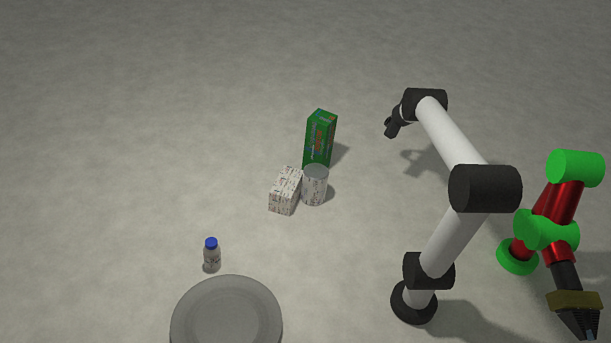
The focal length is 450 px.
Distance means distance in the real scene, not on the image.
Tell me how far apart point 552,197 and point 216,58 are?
1.404m

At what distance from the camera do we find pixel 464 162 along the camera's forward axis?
80.0 cm

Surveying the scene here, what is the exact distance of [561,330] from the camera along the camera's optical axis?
1088 millimetres

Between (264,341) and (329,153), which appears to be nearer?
(264,341)

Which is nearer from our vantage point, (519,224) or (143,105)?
(519,224)

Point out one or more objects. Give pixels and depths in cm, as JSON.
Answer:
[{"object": "bottle", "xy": [212, 254], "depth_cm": 107.7}, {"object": "box", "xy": [285, 190], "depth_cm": 125.0}, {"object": "can", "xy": [314, 184], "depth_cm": 125.7}]

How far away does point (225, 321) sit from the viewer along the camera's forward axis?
1022 mm

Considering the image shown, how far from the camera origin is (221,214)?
1.265 meters

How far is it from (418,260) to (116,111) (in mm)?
1159

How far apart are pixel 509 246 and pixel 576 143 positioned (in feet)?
2.375

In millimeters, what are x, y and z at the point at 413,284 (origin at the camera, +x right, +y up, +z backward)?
(232, -244, -966)

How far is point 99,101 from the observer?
1607 millimetres

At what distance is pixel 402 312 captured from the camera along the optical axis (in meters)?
1.049

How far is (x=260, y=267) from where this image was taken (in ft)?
3.756

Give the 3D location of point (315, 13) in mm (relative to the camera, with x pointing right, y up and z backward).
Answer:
(52, 828, -2348)

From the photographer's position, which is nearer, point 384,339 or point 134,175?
point 384,339

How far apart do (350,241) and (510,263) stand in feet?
1.386

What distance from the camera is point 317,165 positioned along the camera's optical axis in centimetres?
128.7
